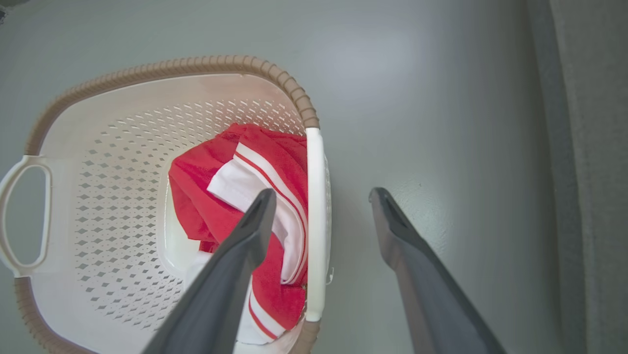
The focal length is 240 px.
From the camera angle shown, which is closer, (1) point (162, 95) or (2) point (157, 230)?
(1) point (162, 95)

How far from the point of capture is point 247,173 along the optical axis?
216 mm

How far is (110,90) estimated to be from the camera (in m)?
0.211

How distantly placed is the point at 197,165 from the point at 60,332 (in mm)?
186

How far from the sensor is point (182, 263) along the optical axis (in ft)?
1.007

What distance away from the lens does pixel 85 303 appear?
22.9 cm

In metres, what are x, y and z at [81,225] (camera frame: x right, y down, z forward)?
(-0.252, 0.052, 0.251)

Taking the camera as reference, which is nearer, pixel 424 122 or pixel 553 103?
pixel 553 103

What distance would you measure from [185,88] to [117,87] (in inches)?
2.47

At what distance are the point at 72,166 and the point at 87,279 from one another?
0.393ft

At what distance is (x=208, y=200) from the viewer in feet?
0.702

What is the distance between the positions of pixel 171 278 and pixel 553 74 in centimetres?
43.3

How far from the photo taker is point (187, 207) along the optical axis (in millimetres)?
241

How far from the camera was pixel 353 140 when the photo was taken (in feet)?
0.877

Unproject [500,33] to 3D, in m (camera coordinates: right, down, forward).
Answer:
(0.198, -0.153, 0.245)

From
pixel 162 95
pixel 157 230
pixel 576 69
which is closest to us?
pixel 576 69

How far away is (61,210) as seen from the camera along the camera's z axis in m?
0.234

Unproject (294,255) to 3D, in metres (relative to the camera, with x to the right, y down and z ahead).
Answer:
(-0.017, 0.067, 0.205)

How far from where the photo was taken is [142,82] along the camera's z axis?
0.202 m

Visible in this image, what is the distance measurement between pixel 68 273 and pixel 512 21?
514mm

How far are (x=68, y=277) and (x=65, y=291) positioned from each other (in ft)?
0.045

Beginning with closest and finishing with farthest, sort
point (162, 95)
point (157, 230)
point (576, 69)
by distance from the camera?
1. point (576, 69)
2. point (162, 95)
3. point (157, 230)
